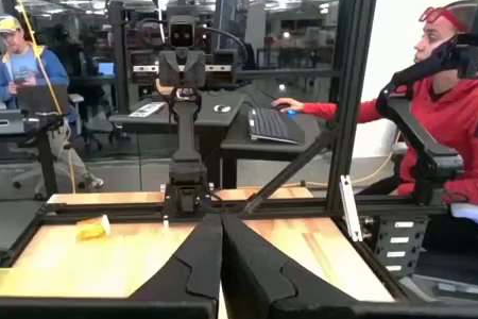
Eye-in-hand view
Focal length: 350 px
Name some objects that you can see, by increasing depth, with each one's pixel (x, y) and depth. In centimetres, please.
1. black keyboard: [263, 123]; 136.6 cm
2. black laptop: [37, 99]; 244.3 cm

